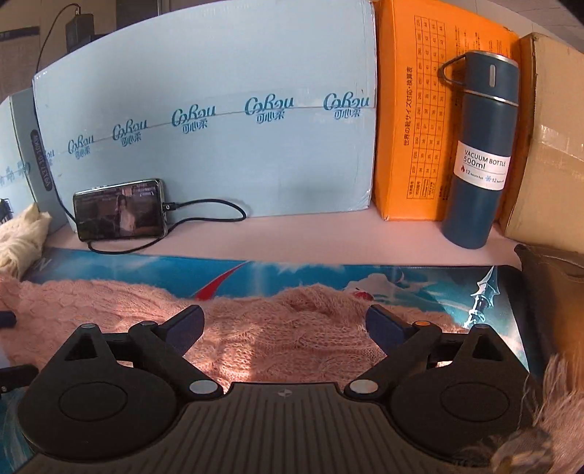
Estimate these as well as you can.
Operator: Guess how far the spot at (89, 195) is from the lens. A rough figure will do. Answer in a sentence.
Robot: The distance from the camera to the spot at (89, 195) is 31 cm.
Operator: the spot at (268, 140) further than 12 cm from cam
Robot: Yes
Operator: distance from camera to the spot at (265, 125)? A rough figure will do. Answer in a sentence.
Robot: From the lens, the spot at (265, 125) is about 29 cm away.
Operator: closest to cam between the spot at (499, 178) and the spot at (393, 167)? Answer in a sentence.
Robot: In the depth comparison of the spot at (499, 178) and the spot at (393, 167), the closer one is the spot at (499, 178).
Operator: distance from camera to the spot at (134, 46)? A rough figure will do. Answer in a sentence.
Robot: Measured from the camera, the spot at (134, 46) is 22 cm away.
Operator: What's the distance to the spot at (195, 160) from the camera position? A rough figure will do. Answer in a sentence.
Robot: As far as I can tell, the spot at (195, 160) is 31 cm from the camera.
